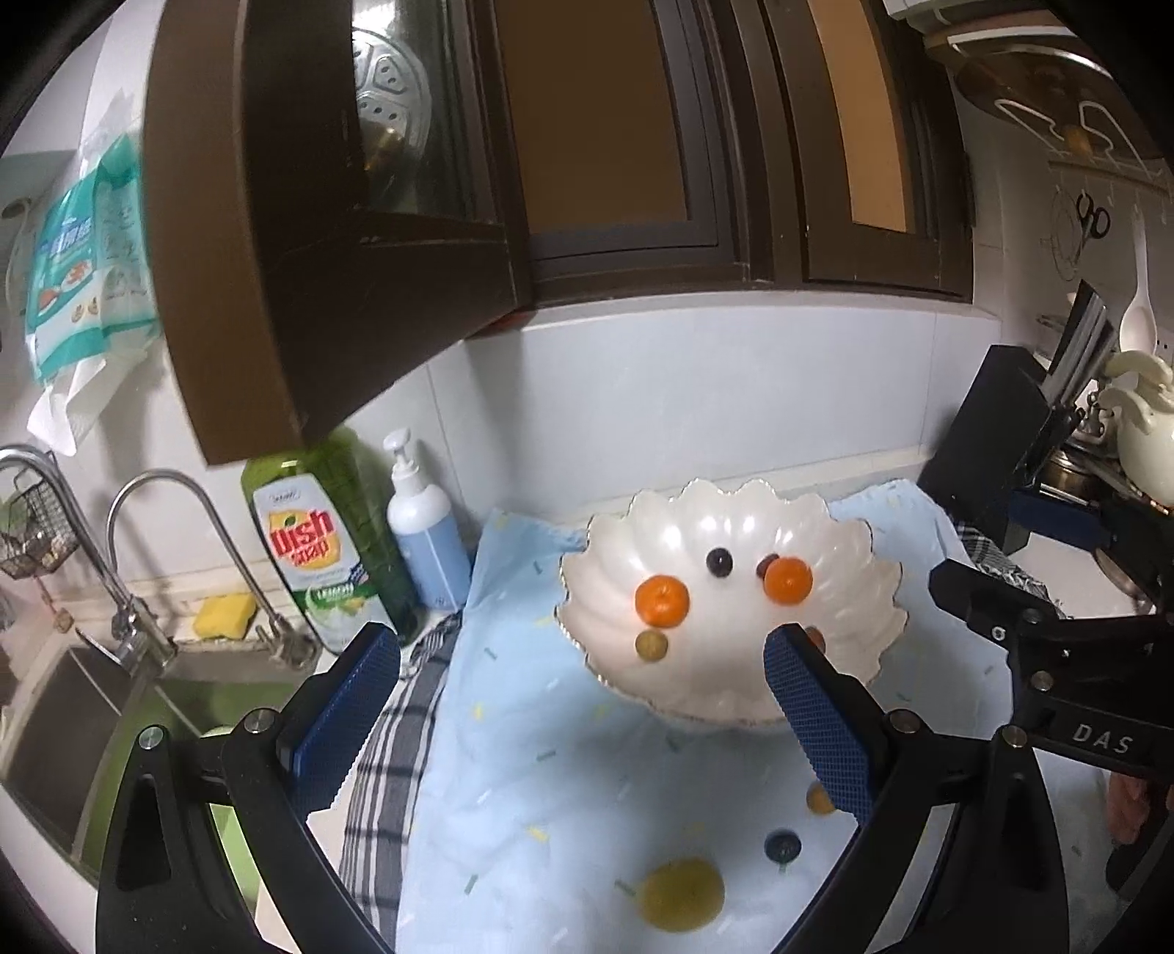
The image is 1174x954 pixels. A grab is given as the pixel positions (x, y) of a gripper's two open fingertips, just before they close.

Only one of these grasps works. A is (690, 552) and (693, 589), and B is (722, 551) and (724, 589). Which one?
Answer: B

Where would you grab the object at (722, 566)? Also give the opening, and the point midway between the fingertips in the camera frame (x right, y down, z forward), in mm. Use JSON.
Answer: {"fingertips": [[692, 583], [745, 556]], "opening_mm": 67, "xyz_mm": [132, 68, 414]}

